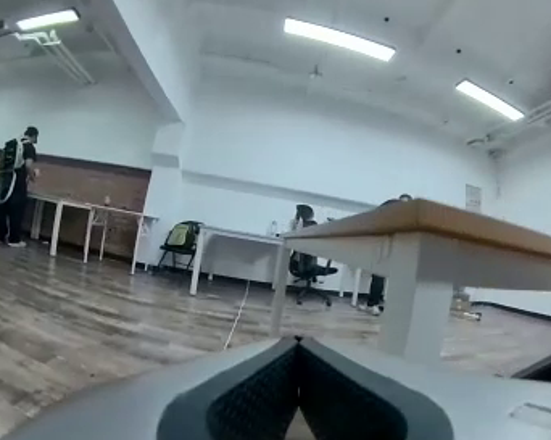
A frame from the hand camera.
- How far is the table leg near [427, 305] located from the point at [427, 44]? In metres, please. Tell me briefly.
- 3.48 metres
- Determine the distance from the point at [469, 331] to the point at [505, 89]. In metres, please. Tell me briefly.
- Approximately 3.35 metres.
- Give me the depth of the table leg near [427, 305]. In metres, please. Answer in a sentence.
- It's 0.19 metres away.
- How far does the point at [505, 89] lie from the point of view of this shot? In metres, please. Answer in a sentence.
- The depth is 2.39 metres.
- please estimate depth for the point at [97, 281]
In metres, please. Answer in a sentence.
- The depth is 2.05 metres.
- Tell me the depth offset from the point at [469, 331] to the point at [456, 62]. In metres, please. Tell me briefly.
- Approximately 0.35 metres.
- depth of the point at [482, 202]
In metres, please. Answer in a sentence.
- It's about 3.52 metres away.
